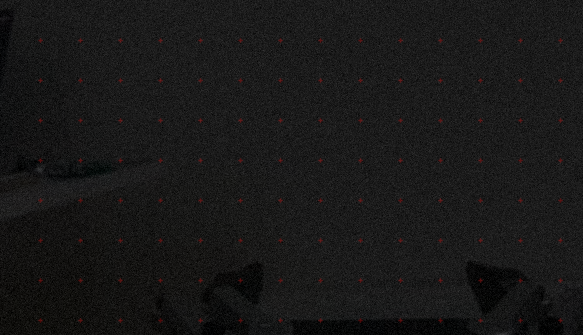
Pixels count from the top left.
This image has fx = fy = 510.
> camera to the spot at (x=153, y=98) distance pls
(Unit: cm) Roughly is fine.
78 centimeters
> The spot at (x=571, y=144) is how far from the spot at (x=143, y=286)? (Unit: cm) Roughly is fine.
67 centimeters
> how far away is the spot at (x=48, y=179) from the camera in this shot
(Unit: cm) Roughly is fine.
55 centimeters
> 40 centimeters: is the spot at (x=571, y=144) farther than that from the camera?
yes
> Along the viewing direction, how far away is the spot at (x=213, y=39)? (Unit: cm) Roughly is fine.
73 centimeters
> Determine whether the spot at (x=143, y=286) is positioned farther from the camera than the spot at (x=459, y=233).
yes
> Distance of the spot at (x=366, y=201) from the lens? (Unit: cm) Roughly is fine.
71 centimeters
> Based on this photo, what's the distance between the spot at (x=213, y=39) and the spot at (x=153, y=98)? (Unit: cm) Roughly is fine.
13 centimeters
